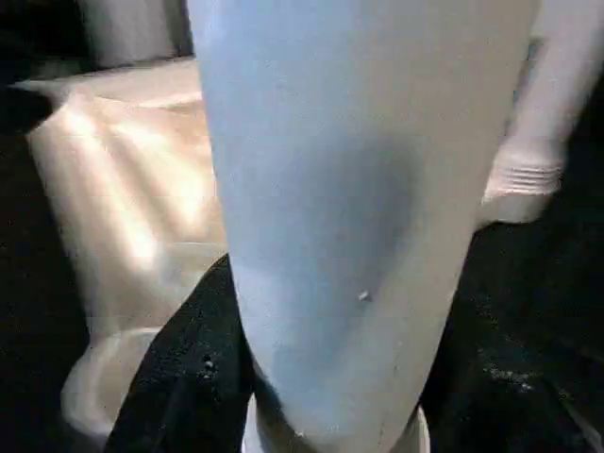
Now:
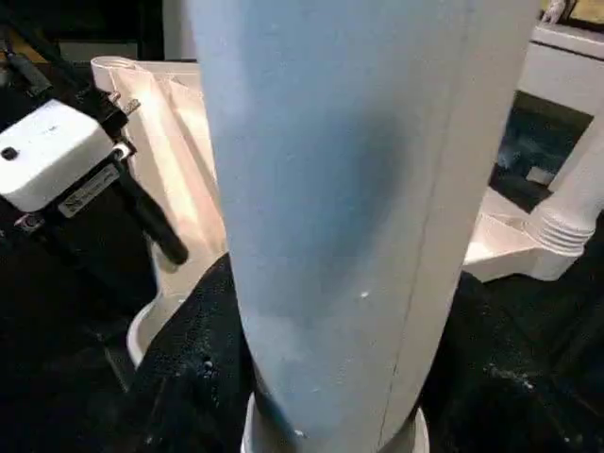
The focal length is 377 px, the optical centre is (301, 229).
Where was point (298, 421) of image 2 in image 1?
moved
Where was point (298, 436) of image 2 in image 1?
moved
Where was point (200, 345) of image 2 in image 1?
on the gripper
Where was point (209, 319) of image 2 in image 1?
on the gripper
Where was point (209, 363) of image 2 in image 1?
on the gripper
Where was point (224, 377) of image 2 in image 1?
on the gripper
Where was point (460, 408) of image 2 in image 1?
on the gripper
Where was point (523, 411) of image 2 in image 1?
on the gripper
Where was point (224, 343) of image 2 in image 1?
on the gripper
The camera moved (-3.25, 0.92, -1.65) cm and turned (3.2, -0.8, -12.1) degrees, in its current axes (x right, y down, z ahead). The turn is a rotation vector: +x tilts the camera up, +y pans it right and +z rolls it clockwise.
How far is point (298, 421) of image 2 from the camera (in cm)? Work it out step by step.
In image 1: it moved, so can't triangulate
Depth ≈ 7.4 cm
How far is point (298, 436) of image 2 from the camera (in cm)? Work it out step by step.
In image 1: it moved, so can't triangulate
Depth ≈ 7.6 cm
